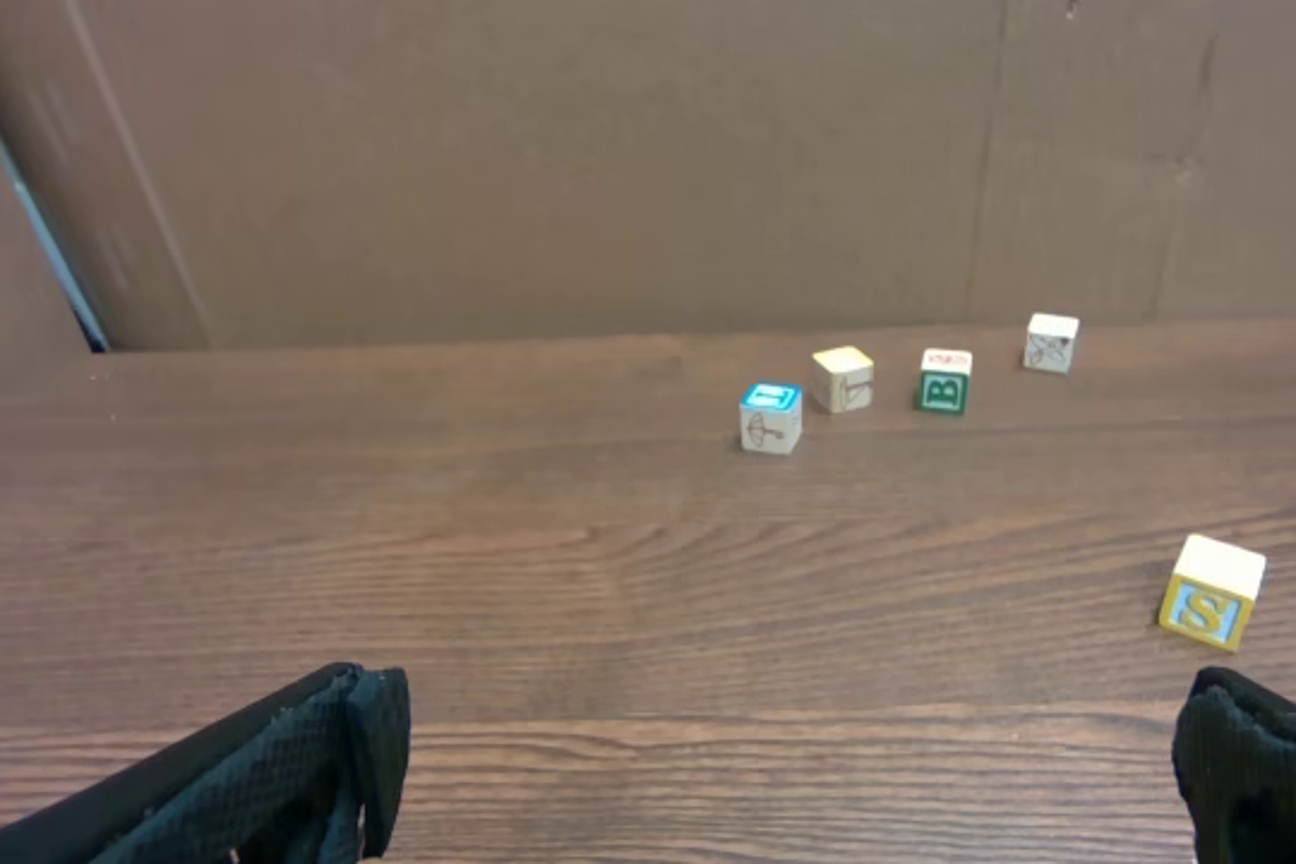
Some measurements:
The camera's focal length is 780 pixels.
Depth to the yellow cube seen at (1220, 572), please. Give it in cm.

The camera is 31.5 cm from the yellow cube seen at (1220, 572).

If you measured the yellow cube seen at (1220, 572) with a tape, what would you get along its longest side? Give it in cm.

It's about 4.2 cm long.

